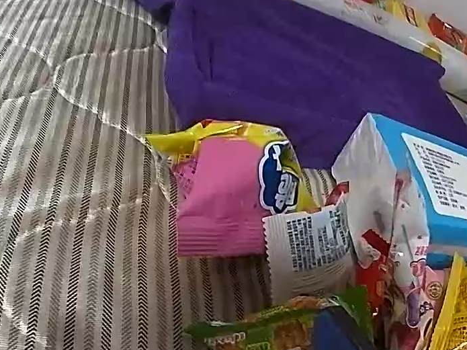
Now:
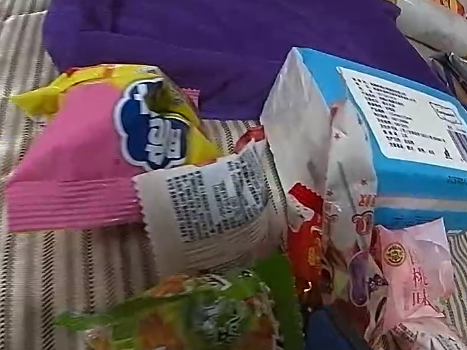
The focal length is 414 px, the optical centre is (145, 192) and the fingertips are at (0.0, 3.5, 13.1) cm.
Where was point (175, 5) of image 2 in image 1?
[260, 57]
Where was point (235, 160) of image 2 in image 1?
[334, 210]
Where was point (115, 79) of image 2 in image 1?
[252, 138]
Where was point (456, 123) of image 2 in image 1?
out of view
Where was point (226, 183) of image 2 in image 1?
[327, 227]
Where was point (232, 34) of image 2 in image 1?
[306, 89]
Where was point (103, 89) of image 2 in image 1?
[248, 147]
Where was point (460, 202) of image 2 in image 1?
out of view
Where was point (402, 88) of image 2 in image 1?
[449, 152]
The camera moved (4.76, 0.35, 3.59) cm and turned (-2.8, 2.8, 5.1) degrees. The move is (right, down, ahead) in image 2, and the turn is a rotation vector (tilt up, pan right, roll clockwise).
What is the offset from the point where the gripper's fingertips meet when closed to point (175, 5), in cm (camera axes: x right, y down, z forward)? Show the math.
Match in image 1: (260, 57)
Lens distortion: too large to triangulate
Estimated depth ≈ 30.6 cm
Right of the camera ≈ 2.3 cm
Down from the camera ≈ -15.0 cm
From the fingertips = (right, down, depth) - fingertips = (2.3, -15.0, 30.6) - (0.0, 3.5, 13.1) = (2.3, -18.5, 17.5) cm
Would closing now pinch that exact spot? no
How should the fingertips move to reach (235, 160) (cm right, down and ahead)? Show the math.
Match in image 1: (334, 210)
Lens distortion: too large to triangulate
Estimated depth ≈ 14.9 cm
Right of the camera = (x - centre x) * depth / focal length = (235 - 145) * 14.9 / 414 = 3.2 cm
Down from the camera = (y - centre y) * depth / focal length = (160 - 192) * 14.9 / 414 = -1.2 cm
From the fingertips = (right, down, depth) - fingertips = (3.2, -1.2, 14.9) - (0.0, 3.5, 13.1) = (3.2, -4.7, 1.8) cm
Would closing now pinch that exact spot? no
